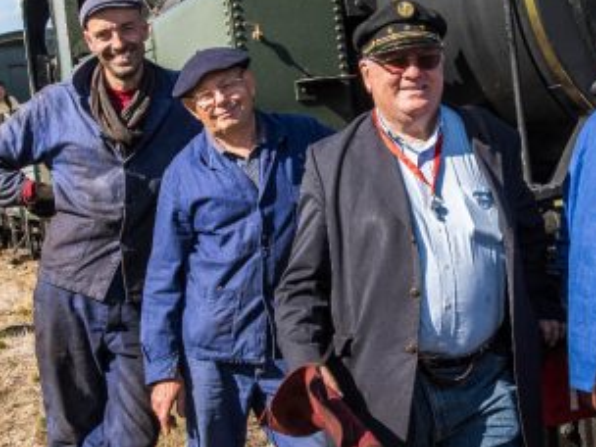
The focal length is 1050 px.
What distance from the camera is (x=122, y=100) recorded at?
331cm

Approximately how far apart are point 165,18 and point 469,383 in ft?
11.0

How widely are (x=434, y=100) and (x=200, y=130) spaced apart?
1138mm

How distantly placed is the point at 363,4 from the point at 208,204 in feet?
5.35

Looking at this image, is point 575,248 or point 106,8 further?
point 106,8

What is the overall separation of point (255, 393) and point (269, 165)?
2.22ft

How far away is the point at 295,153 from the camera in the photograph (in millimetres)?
3079

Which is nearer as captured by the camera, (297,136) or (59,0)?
(297,136)

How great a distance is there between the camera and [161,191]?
3063 mm

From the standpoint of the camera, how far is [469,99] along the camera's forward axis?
3978mm

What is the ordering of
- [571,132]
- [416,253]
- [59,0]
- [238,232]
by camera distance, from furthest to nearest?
[59,0], [571,132], [238,232], [416,253]

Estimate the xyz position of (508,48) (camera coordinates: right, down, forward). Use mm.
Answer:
(711, -593, 3487)

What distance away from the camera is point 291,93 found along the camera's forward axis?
4.29 meters

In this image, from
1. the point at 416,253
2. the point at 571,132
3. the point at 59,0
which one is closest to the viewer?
the point at 416,253

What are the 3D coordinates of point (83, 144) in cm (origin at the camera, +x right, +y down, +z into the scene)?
(-65, -24, 327)

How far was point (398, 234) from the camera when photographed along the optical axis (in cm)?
232

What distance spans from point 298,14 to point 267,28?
143mm

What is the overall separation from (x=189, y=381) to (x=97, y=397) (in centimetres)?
43

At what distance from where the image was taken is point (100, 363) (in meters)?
3.44

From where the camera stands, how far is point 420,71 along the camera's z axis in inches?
92.5

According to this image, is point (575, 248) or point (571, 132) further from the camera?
point (571, 132)

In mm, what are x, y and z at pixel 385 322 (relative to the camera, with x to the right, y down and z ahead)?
(194, 221, 2331)

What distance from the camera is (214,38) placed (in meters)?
4.39
